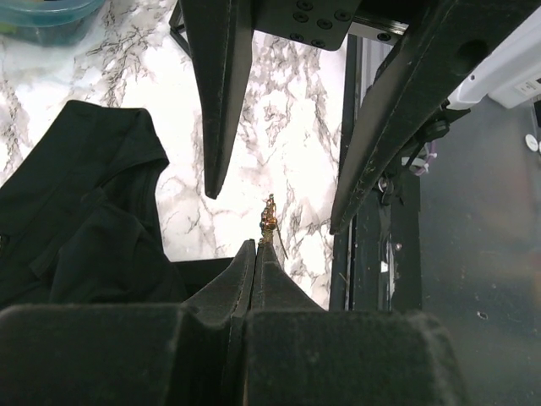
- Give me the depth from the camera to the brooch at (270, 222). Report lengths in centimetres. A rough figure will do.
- Close to 15 cm.
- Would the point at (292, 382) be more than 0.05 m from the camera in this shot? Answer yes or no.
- No.
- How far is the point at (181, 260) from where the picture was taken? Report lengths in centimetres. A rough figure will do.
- Estimated at 37 cm.
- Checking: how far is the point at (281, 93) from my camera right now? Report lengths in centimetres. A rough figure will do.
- The camera is 50 cm from the point at (281, 93).
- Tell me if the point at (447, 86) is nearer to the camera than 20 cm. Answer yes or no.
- Yes.
